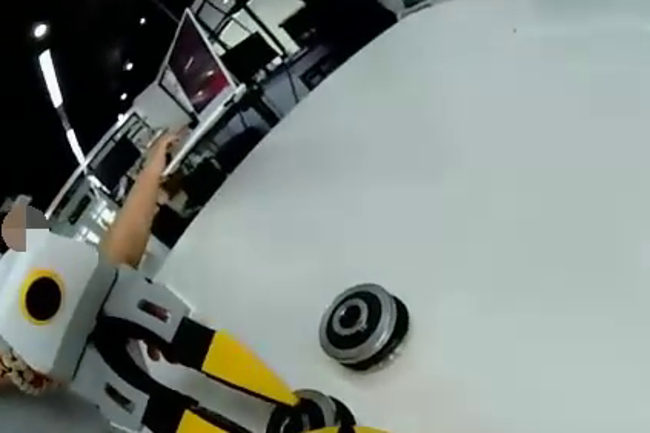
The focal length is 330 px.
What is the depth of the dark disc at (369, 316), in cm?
15.3
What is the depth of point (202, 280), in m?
0.35
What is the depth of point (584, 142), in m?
0.15
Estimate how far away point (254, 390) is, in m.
0.14
